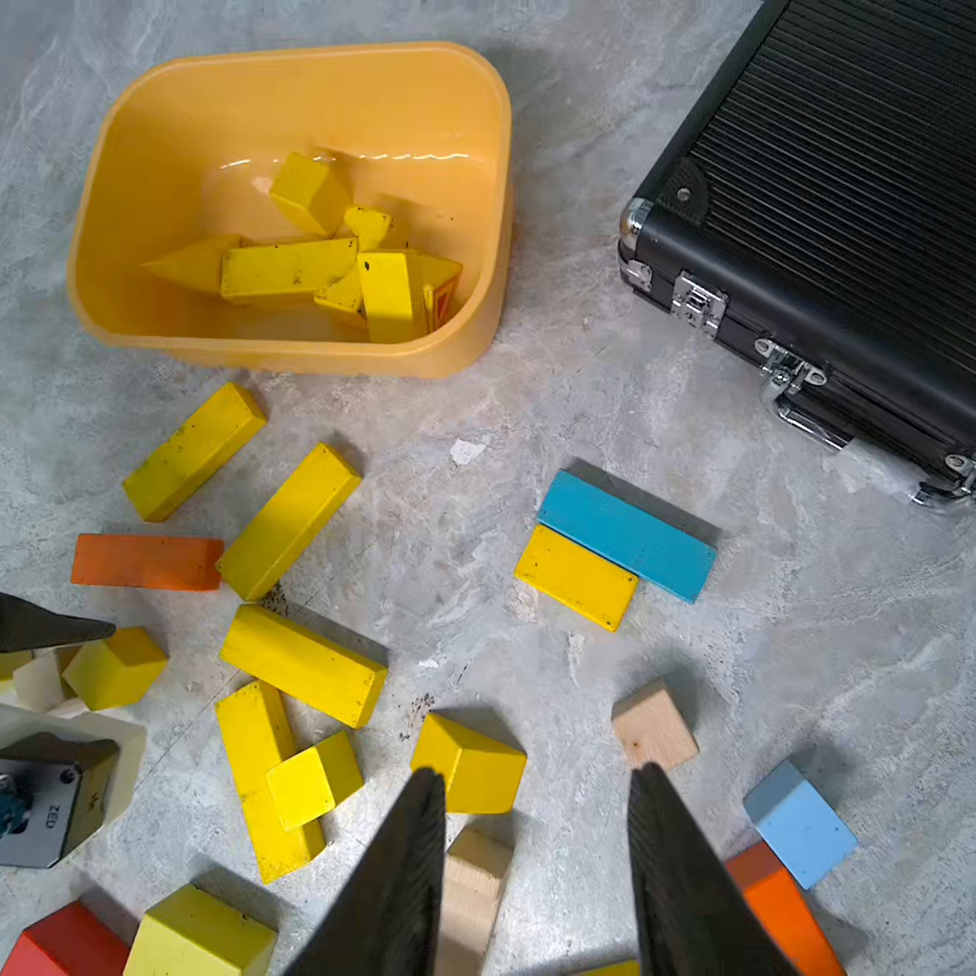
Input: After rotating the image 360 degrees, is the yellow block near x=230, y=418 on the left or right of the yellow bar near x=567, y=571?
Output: left
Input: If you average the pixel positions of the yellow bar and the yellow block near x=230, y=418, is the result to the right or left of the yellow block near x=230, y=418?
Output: right
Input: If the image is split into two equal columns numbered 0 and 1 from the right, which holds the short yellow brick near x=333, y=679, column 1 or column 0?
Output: column 1
